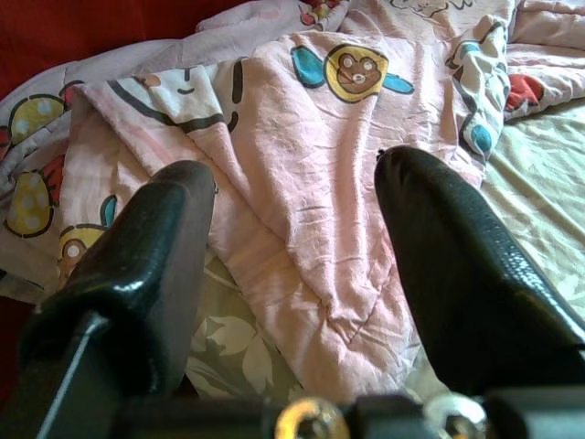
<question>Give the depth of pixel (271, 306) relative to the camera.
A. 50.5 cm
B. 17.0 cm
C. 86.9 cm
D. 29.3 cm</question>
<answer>D.</answer>
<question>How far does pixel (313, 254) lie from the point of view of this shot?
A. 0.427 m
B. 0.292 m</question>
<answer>B.</answer>
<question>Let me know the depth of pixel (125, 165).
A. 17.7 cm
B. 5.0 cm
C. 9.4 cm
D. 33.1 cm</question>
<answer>D.</answer>
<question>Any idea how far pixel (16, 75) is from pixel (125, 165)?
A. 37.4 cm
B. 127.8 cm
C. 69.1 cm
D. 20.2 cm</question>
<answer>D.</answer>
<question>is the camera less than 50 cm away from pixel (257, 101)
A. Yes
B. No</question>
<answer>A.</answer>
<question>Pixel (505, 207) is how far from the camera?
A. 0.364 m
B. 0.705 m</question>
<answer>A.</answer>
